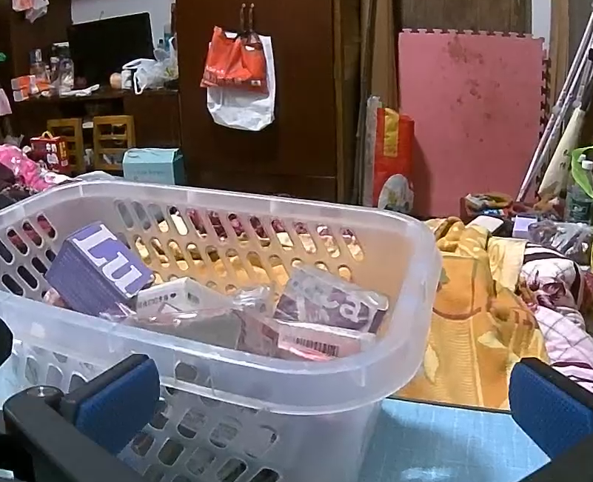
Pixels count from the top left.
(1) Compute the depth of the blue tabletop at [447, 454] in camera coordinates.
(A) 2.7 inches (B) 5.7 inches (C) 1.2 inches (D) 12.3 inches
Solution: (D) 12.3 inches
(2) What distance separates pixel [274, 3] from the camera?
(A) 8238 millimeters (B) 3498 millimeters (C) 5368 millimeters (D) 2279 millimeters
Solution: (D) 2279 millimeters
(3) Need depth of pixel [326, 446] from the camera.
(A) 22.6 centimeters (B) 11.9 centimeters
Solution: (A) 22.6 centimeters
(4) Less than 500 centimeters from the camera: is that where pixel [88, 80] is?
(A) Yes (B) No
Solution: (A) Yes
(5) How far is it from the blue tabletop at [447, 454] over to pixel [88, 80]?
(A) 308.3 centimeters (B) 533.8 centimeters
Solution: (A) 308.3 centimeters
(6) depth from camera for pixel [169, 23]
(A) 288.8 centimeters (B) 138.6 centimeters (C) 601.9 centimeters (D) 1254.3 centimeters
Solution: (A) 288.8 centimeters
